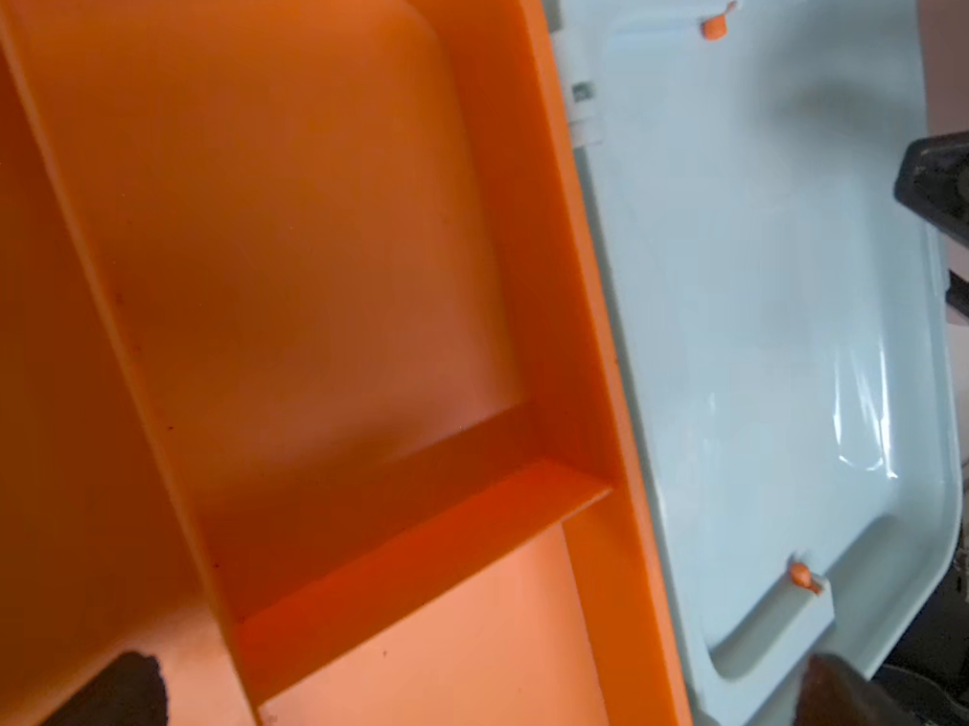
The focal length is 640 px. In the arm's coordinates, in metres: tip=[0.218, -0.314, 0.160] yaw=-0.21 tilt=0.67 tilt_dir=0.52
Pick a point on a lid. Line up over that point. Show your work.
Lid: pixel (729, 2)
Going straight down, the gripper lands at: (362, 559)
Offset right in the picture ≈ 0.111 m
Offset up in the picture ≈ 0.133 m
Picture right, in the arm's axes = (cos(yaw), sin(yaw)) = (cos(-0.21), sin(-0.21)) = (0.978, -0.208)
Picture up, in the arm's axes = (-sin(yaw), cos(yaw)) = (0.208, 0.978)
Move = offset right × picture right + offset up × picture up = 0.111 × (0.978, -0.208) + 0.133 × (0.208, 0.978) = (0.136, 0.107) m
Goal = tip + move = (0.218, -0.314) + (0.136, 0.107) = (0.354, -0.207) m
Length of the move = √(0.136² + 0.107²) = 0.173 m
Already lined up (within 0.02 m)? 0.173 ≥ 0.02, so no
